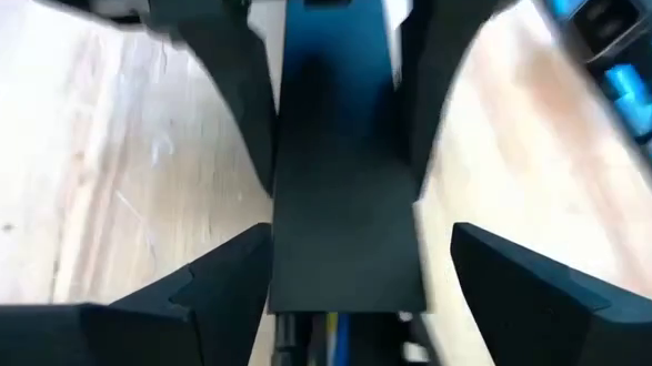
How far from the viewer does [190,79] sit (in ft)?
0.65

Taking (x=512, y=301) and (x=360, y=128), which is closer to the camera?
(x=512, y=301)

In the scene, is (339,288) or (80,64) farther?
(80,64)

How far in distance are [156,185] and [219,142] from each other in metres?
0.04

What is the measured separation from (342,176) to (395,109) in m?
0.04

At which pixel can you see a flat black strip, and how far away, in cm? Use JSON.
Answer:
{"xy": [341, 199], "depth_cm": 12.5}

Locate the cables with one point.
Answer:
(331, 331)

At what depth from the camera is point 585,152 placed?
0.735 feet

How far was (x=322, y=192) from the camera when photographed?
0.414ft

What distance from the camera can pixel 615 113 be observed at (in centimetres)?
24.2

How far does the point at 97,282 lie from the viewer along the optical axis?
14.1 centimetres

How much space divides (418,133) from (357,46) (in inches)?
2.16

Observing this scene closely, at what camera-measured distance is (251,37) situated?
125mm

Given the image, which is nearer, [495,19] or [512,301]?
[512,301]

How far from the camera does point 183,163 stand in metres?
0.17

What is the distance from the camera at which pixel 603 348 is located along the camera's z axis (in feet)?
0.17

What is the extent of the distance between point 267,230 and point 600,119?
0.823 ft

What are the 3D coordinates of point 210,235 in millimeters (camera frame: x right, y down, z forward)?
(-51, 23, 158)

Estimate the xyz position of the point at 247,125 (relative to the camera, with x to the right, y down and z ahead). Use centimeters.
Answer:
(-2.9, -2.1, 13.2)
